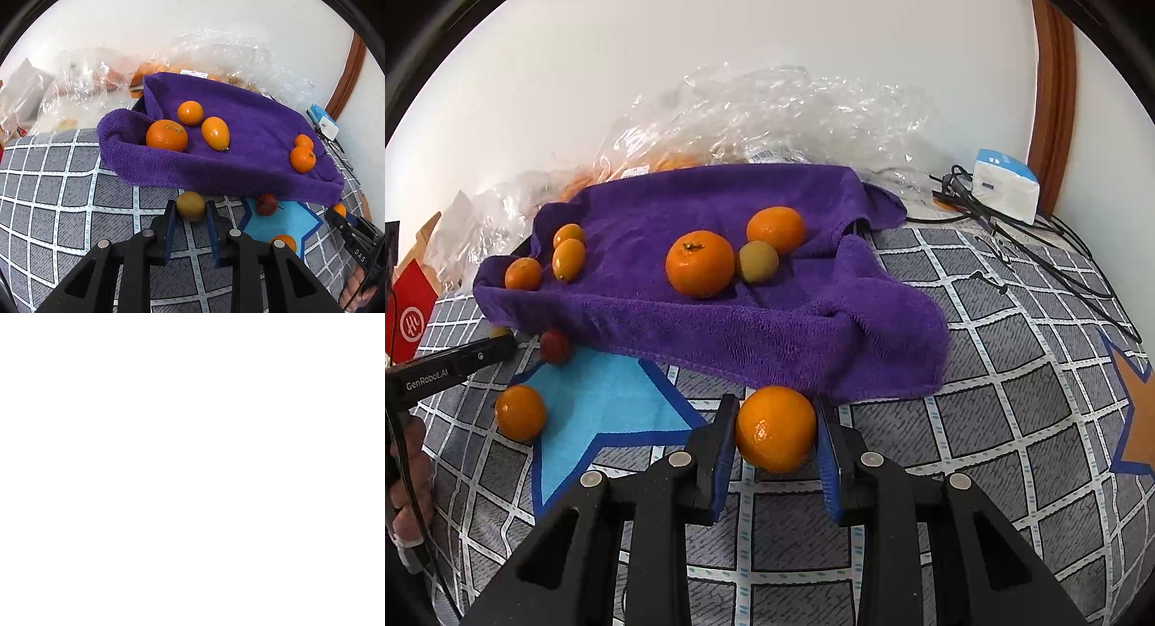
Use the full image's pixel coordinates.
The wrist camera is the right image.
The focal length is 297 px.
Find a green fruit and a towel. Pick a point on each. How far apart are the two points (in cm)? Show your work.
Green fruit: pixel (757, 261), depth ≈ 17.1 cm
Towel: pixel (721, 327), depth ≈ 12.6 cm
Offset in the image plane ≈ 4.1 cm
Depth offset = 17.1 - 12.6 = 4.5 cm
Straight-line distance = √(offset in the image plane² + depth offset²) = √(4.1² + 4.5²) = 6.1 cm
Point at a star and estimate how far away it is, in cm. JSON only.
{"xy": [597, 400], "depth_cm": 13.9}
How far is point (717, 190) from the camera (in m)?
0.278
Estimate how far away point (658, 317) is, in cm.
13.2
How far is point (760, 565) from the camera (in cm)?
8.5
